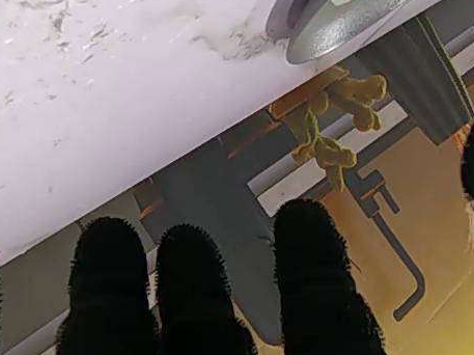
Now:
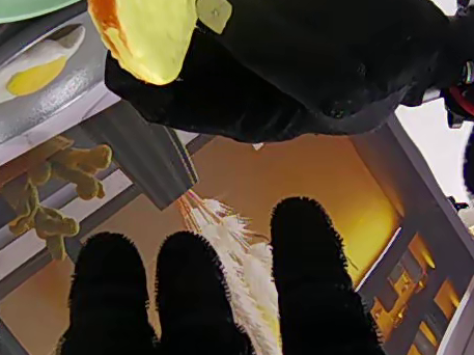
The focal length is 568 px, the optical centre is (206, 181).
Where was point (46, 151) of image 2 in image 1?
[324, 80]
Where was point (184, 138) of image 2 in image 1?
[461, 68]
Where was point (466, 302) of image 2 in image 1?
out of view
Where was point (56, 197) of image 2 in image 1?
[334, 128]
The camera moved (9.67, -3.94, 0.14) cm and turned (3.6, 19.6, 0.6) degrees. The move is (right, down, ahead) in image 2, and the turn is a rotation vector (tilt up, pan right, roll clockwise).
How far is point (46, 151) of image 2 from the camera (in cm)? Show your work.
Same point in image 1: (324, 80)
Lens distortion: small
Corrected for the turn = (324, 80) rotated by (-3.6, -19.6, -0.6) degrees = (126, 118)
Parallax in x = 126 - 46 = 80 px
Pixels from centre = 126 - 206 = -80 px
Depth = (focal length · move right - pixels from centre · move ahead) / parallax = (568 · 9.67 - (-80) · 0.14) / 80 = (5492.56 - (-11.2)) / 80 = 5503.76 / 80 = 68.8 cm
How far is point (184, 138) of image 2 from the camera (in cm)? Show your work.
Same point in image 1: (461, 68)
Lens distortion: small
Corrected for the turn = (461, 68) rotated by (-3.6, -19.6, -0.6) degrees = (249, 111)
Parallax in x = 249 - 184 = 65 px
Pixels from centre = 249 - 206 = 43 px
Depth = (focal length · move right - pixels from centre · move ahead) / parallax = (568 · 9.67 - 43 · 0.14) / 65 = (5492.56 - 6.02) / 65 = 5486.54 / 65 = 84.4 cm
